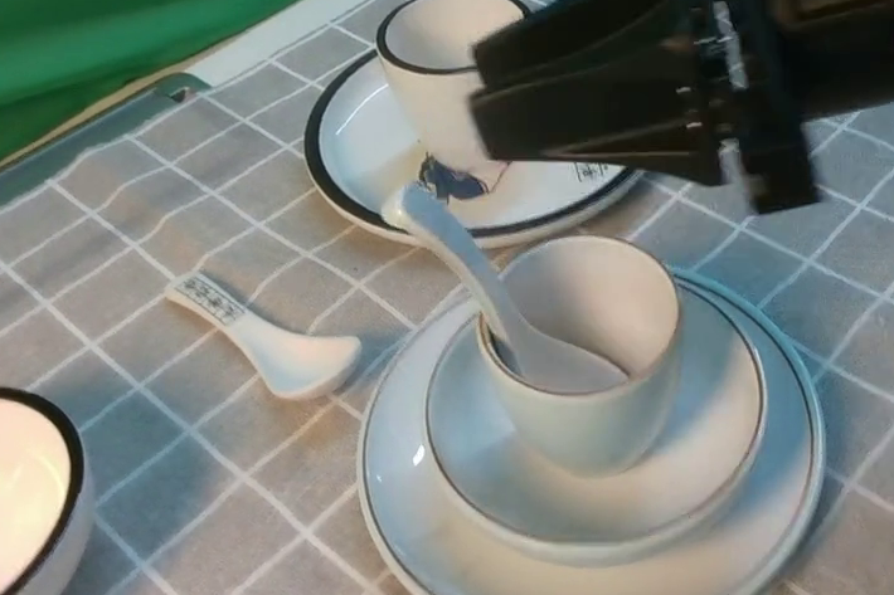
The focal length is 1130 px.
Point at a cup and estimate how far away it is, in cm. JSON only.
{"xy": [593, 291], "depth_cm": 43.1}
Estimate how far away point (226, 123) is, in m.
0.647
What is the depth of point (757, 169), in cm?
30.4
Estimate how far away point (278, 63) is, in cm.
69.2
